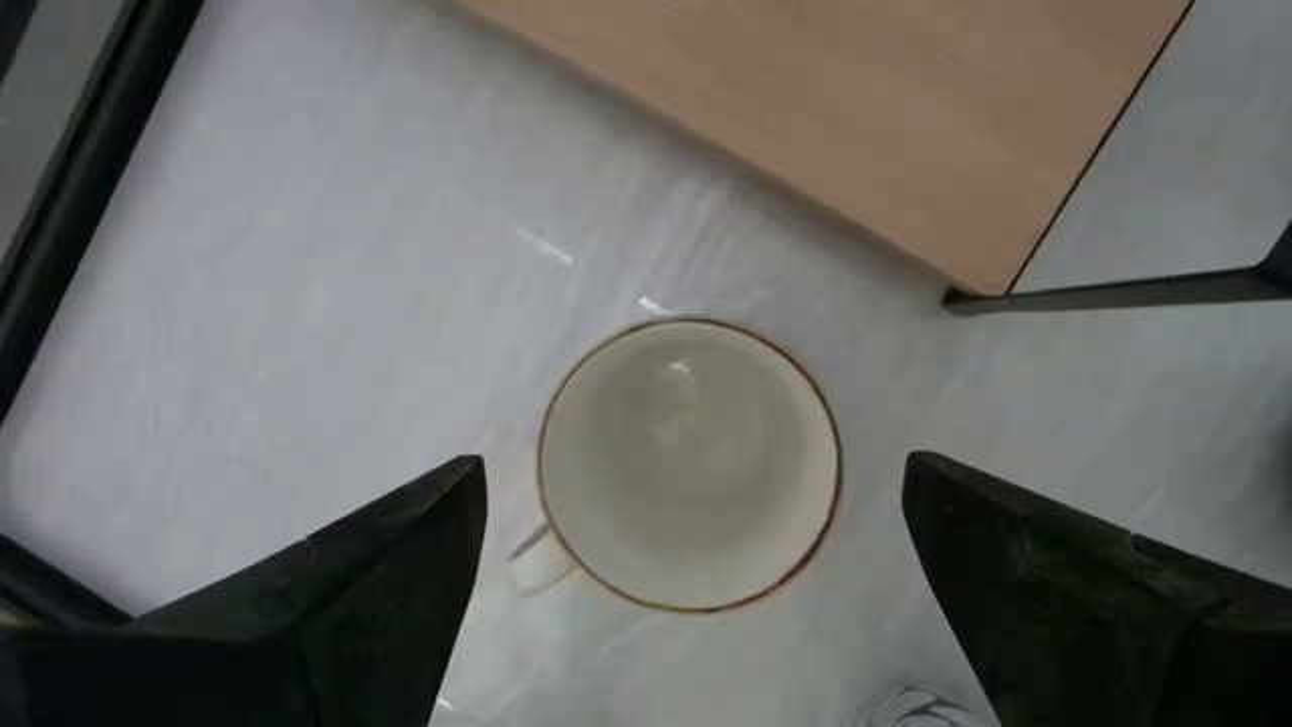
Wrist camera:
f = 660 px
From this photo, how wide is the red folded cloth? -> This photo doesn't show any red folded cloth.
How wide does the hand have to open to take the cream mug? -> ~95 millimeters.
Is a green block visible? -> Nope.
